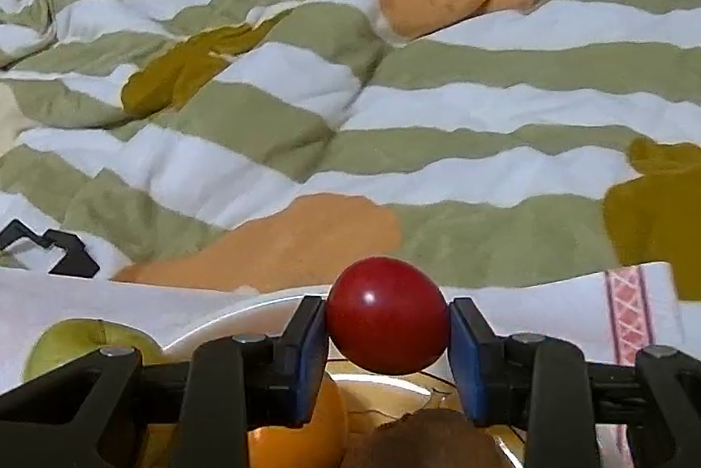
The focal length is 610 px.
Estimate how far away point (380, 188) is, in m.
0.52
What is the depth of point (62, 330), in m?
0.17
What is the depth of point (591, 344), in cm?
23.8
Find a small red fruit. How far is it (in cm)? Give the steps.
Pixel: (388, 327)
Edges: (388, 257), (388, 374)
Size in pixels = 374 - 257 = 117 px
Real size ≈ 2.7 cm
Distance = focal length · real size / size in pixels = 610 · 2.7 / 117 = 14.1 cm
